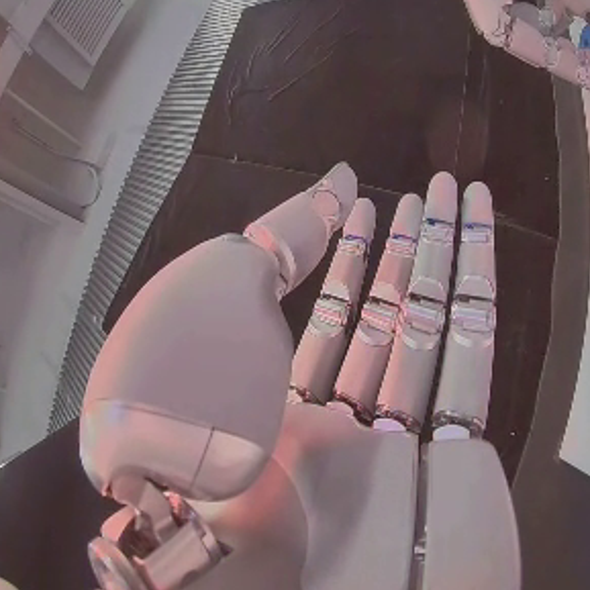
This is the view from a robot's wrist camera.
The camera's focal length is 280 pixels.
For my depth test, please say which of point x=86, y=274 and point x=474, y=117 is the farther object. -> Point x=86, y=274.
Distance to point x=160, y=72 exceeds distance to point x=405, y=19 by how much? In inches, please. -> 26.0 in.
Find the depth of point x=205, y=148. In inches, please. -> 40.7 in.
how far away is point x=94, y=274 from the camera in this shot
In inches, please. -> 46.4 in.
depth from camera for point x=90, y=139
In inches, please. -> 51.9 in.
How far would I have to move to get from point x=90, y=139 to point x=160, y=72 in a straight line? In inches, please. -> 22.8 in.
